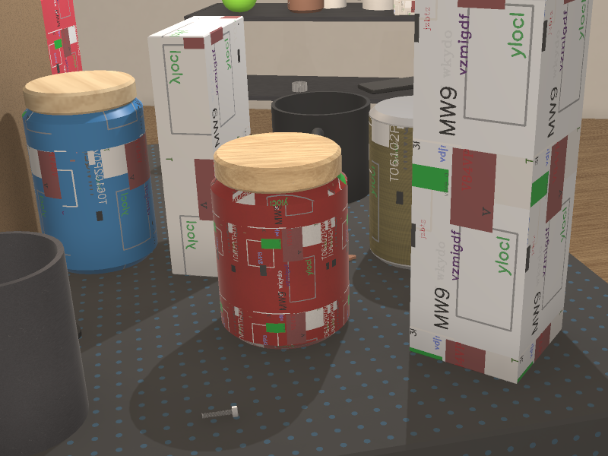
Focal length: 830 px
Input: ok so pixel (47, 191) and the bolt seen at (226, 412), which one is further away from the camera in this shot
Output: Pixel (47, 191), I'd say.
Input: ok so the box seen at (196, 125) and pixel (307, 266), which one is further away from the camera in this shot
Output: The box seen at (196, 125), I'd say.
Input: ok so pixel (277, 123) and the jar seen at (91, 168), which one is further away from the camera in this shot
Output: Pixel (277, 123), I'd say.
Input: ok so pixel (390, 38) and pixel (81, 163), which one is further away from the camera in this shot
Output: Pixel (390, 38), I'd say.
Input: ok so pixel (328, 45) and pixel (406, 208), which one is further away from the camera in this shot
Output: Pixel (328, 45), I'd say.
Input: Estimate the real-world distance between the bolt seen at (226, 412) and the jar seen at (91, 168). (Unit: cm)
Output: About 21.8 cm apart.
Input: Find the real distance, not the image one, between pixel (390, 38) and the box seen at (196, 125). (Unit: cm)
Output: I get 331.6 cm.
